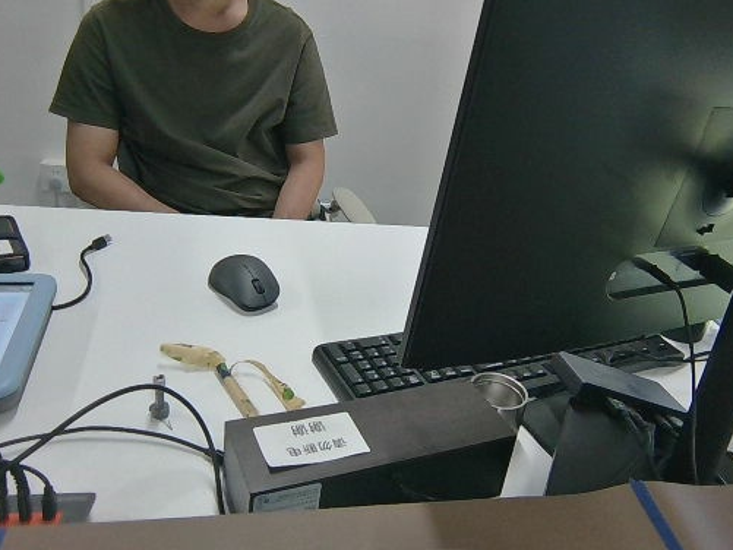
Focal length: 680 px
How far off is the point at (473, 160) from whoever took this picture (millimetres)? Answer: 430 millimetres
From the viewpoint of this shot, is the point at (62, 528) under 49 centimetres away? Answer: yes
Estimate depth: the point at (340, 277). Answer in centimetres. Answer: 92.0 centimetres
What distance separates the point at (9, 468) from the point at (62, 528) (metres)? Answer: 0.092 metres
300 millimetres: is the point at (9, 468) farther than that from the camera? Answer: yes
